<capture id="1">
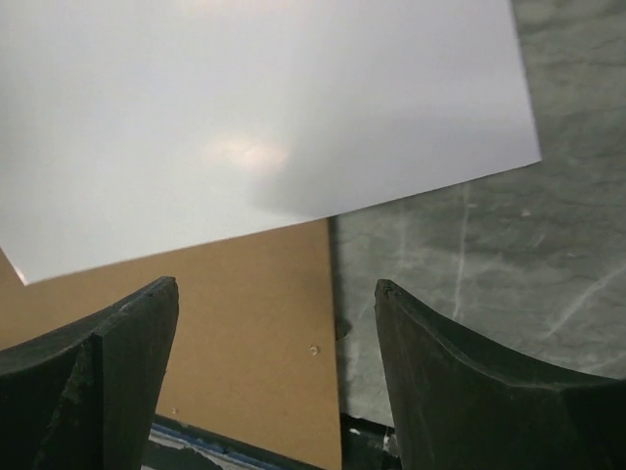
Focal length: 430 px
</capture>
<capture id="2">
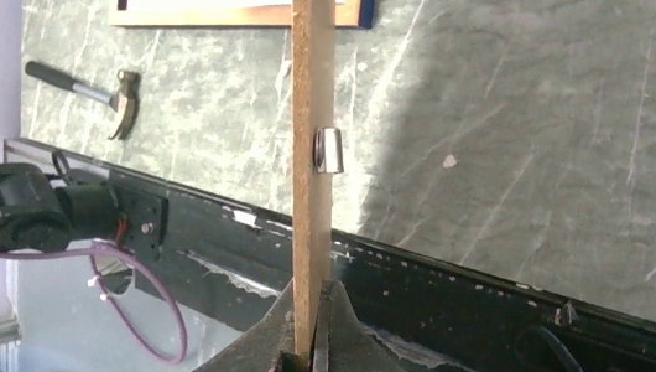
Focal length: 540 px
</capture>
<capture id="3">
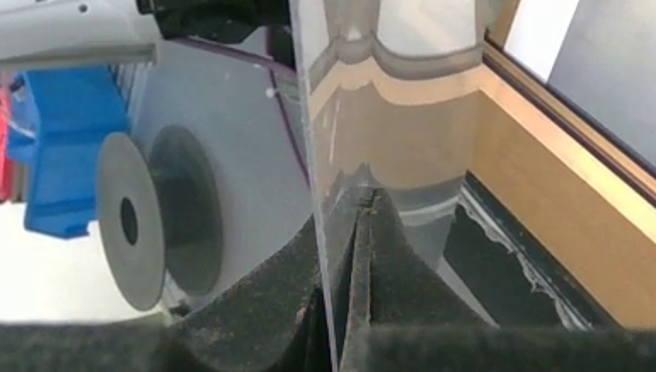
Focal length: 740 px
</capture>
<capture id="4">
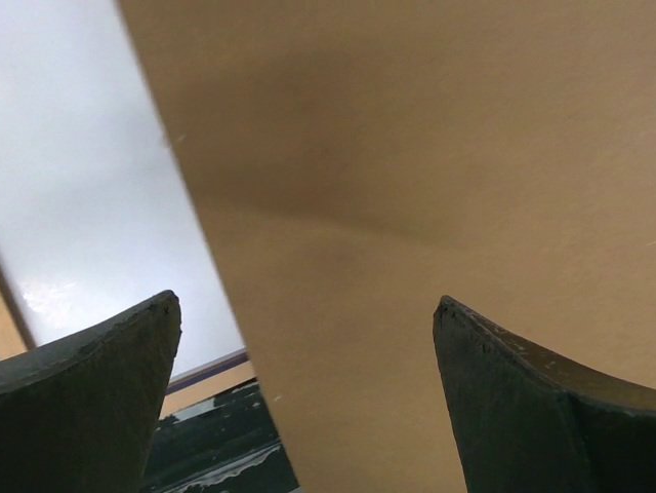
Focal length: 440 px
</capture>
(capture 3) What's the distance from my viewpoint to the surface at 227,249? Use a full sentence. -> Looking through the camera, the surface at 227,249 is about 81.2 cm away.
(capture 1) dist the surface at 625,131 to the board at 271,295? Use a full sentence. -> A straight line from the surface at 625,131 to the board at 271,295 would be 14.7 cm long.
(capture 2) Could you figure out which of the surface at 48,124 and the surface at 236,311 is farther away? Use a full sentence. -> Between the surface at 48,124 and the surface at 236,311, the greater distance from the camera belongs to the surface at 48,124.
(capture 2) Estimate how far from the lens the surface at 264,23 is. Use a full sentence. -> Relative to the camera, the surface at 264,23 sits at a depth of 48.6 cm.
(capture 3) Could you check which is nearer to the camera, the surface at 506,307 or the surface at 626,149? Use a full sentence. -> Looking at the surface at 506,307 and the surface at 626,149, the camera sits closer to the surface at 626,149.
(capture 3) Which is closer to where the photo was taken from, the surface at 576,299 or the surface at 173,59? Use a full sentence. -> Comparing how far the surface at 576,299 and the surface at 173,59 are from the camera, the nearer is the surface at 576,299.
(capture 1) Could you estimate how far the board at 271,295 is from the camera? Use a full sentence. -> The camera sees the board at 271,295 at a depth of 20.2 cm.
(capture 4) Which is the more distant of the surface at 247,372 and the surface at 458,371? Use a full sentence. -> As for the surface at 247,372 and the surface at 458,371, the farther away is the surface at 247,372.
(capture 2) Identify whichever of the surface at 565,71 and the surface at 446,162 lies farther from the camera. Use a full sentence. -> Between the surface at 565,71 and the surface at 446,162, the more distant from the lens is the surface at 446,162.
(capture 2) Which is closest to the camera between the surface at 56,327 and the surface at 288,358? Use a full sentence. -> Of the surface at 56,327 and the surface at 288,358, nearest the camera position is the surface at 288,358.
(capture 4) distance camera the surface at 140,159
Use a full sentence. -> The surface at 140,159 is at a depth of 26.5 cm.
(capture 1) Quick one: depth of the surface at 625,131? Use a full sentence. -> The estimated depth of the surface at 625,131 from the camera is 13.1 cm.
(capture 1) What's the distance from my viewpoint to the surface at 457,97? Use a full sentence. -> The range from the camera to the surface at 457,97 is 14.1 cm.
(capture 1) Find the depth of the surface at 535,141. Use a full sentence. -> Along the camera's viewing axis, the surface at 535,141 is 14.0 cm out.
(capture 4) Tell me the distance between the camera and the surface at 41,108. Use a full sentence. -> The estimated depth of the surface at 41,108 from the camera is 23.5 cm.
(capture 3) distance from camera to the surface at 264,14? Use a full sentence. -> The surface at 264,14 sits 55.3 cm from the camera.
